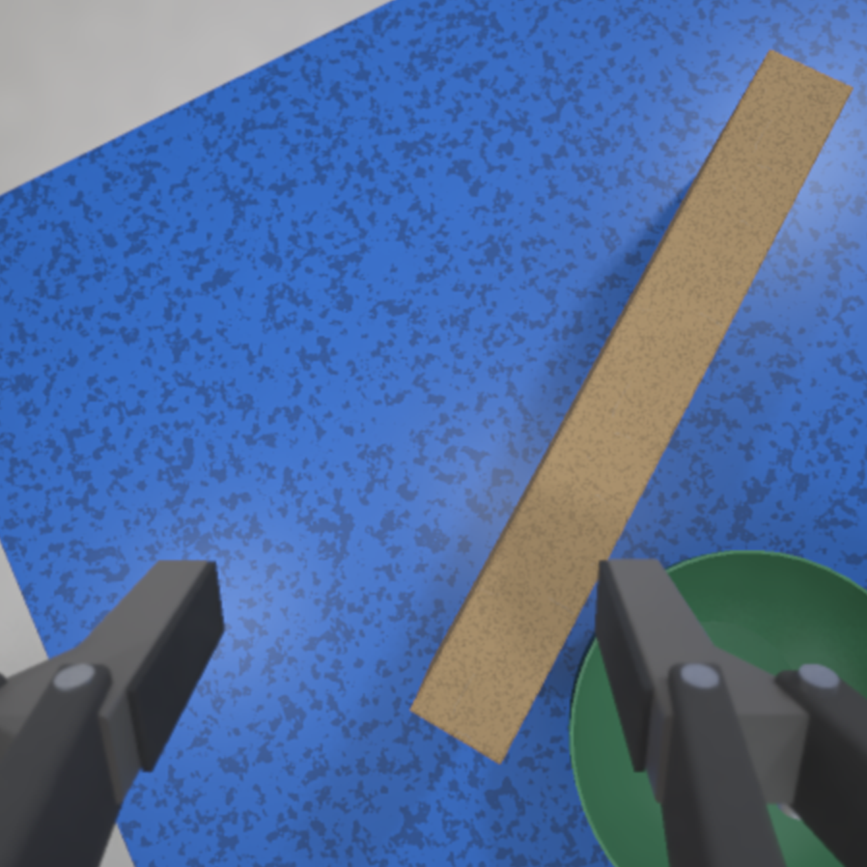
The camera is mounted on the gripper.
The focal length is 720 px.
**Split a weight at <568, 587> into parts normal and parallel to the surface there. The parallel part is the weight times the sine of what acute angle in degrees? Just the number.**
0

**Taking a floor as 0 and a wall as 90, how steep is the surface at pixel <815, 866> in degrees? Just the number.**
56

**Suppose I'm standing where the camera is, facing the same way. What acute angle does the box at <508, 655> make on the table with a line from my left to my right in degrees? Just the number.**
60

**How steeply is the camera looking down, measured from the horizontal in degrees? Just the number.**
81

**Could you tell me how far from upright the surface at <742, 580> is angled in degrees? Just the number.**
41

